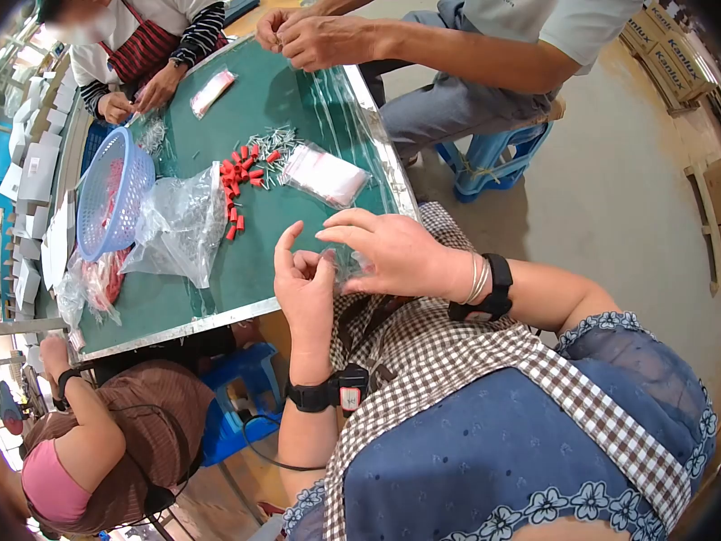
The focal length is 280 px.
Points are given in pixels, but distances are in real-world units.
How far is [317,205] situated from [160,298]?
359 millimetres

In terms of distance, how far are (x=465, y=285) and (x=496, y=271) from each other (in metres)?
0.038

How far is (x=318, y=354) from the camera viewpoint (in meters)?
0.294

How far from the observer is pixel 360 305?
566 millimetres

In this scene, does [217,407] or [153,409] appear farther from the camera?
[217,407]

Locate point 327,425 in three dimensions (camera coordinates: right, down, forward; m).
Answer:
(-0.040, 0.195, 0.306)

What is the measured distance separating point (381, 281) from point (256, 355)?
0.879 meters

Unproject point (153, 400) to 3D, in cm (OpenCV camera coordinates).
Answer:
(-50.5, 31.9, 48.0)

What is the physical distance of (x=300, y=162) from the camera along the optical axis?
36.8 centimetres

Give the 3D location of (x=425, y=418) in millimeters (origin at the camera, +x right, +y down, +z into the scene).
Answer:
(52, 118, 193)

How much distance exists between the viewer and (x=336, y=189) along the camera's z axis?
353 mm

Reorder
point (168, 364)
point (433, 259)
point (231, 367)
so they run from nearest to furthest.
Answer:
point (433, 259)
point (168, 364)
point (231, 367)

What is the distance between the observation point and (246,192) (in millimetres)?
402

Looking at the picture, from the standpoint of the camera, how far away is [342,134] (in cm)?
37.7

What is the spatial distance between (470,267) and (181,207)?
0.410 meters

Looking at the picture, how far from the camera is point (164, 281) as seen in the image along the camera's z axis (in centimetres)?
42.7

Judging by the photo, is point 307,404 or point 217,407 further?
point 217,407

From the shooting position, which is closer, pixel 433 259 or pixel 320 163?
pixel 433 259

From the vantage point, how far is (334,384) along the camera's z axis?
0.314m

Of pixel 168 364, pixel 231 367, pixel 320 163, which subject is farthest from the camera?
pixel 231 367

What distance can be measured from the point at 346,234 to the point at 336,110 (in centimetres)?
24.2

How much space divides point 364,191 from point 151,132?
0.534 metres

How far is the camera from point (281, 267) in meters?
0.295
